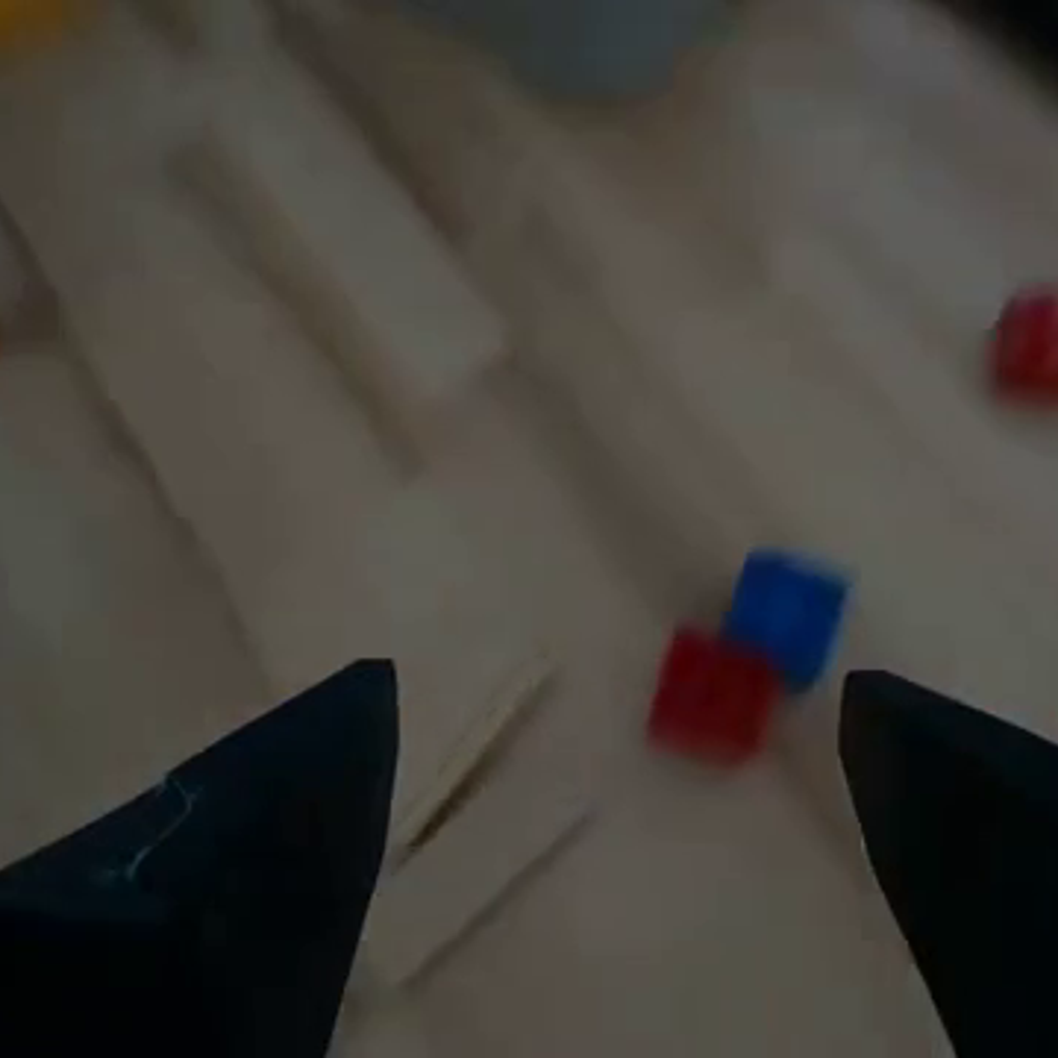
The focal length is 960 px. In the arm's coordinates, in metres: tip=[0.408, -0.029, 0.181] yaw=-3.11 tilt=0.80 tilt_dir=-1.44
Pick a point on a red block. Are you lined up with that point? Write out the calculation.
Red block: at (718, 686)
Going straight down, the gripper lands at: (639, 866)
Gap right in the image ≈ 0.026 m
Gap up in the image ≈ 0.048 m
Image right, in the arm's axes = (cos(yaw), sin(yaw)) = (cos(-3.11), sin(-3.11)) = (-1.000, -0.032)
Image up, in the arm's axes = (-sin(yaw), cos(yaw)) = (0.032, -1.000)
Move = gap right × image right + gap up × image up = 0.026 × (-1.000, -0.032) + 0.048 × (0.032, -1.000) = (-0.024, -0.049) m
Target = tip + move = (0.408, -0.029) + (-0.024, -0.049) = (0.384, -0.078) m
Distance to move = √((-0.024)² + (-0.049)²) = 0.055 m
Lined up (within 0.02 m)? 0.055 ≥ 0.02, so no
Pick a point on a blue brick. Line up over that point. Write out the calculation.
Blue brick: at (783, 621)
Going straight down, the gripper lands at: (639, 866)
Gap right in the image ≈ 0.046 m
Gap up in the image ≈ 0.068 m
Image right, in the arm's axes = (cos(yaw), sin(yaw)) = (cos(-3.11), sin(-3.11)) = (-1.000, -0.032)
Image up, in the arm's axes = (-sin(yaw), cos(yaw)) = (0.032, -1.000)
Move = gap right × image right + gap up × image up = 0.046 × (-1.000, -0.032) + 0.068 × (0.032, -1.000) = (-0.044, -0.069) m
Target = tip + move = (0.408, -0.029) + (-0.044, -0.069) = (0.364, -0.098) m
Distance to move = √((-0.044)² + (-0.069)²) = 0.082 m
Lined up before moving (within 0.02 m)? 0.082 ≥ 0.02, so no
